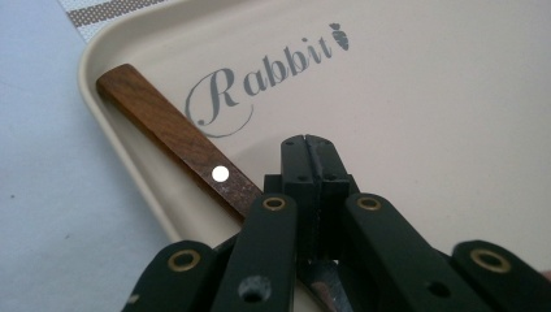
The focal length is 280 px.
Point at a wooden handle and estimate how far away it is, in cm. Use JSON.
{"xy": [125, 87], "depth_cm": 10.7}
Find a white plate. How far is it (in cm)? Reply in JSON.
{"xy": [428, 102], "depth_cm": 14.8}
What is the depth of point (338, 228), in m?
0.081
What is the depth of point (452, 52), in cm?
16.7
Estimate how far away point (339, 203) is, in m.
0.080
